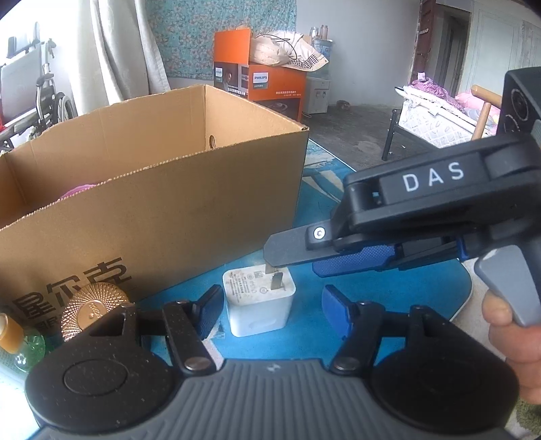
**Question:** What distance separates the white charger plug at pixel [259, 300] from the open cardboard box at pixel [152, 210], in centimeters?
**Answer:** 8.4 centimeters or so.

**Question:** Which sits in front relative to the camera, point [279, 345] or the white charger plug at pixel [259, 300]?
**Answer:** The white charger plug at pixel [259, 300] is nearer.

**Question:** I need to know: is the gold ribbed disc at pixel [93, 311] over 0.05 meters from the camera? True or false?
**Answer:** True

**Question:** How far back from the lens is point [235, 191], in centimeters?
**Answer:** Close to 17.3 centimeters.

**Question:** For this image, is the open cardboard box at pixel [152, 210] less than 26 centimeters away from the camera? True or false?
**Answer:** True

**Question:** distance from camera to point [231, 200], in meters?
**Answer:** The depth is 0.176 meters.

